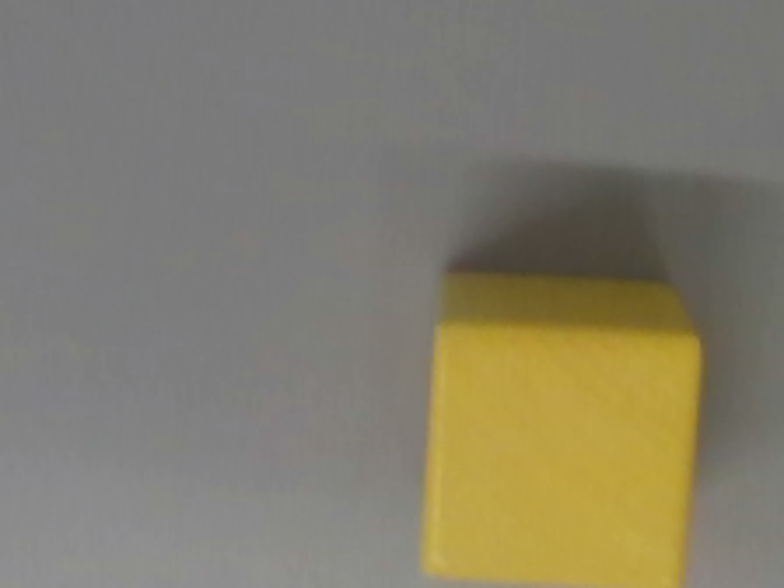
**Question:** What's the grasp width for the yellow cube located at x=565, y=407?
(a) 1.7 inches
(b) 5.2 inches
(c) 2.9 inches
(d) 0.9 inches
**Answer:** (a)

